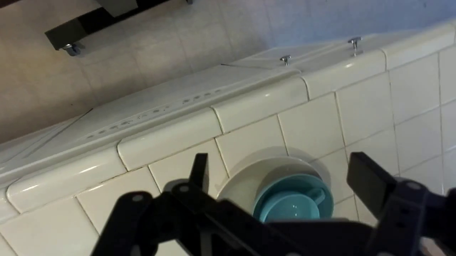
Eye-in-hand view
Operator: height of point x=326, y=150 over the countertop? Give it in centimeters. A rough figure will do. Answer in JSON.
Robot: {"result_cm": 0}
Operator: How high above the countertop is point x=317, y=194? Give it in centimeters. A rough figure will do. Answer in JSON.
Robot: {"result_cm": 5}
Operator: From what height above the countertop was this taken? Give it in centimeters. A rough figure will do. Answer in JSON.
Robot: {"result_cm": 39}
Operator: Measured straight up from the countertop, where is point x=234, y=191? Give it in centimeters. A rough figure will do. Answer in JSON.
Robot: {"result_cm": 2}
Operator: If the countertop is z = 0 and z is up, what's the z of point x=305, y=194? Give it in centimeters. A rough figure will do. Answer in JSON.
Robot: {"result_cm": 5}
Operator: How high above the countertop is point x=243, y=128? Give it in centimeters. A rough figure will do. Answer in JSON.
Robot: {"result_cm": 0}
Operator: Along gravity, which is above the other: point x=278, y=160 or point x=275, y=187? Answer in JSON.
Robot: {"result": "point x=275, y=187"}
